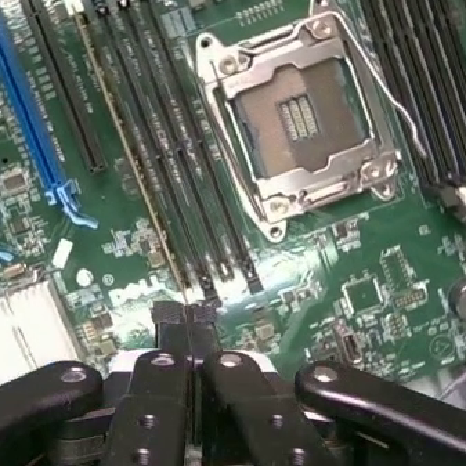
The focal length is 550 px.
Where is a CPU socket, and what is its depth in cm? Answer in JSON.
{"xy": [291, 94], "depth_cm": 25.1}
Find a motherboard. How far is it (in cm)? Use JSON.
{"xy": [177, 72], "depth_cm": 25.1}
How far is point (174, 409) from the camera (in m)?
0.088
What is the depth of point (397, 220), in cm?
26.0
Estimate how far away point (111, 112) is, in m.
0.249
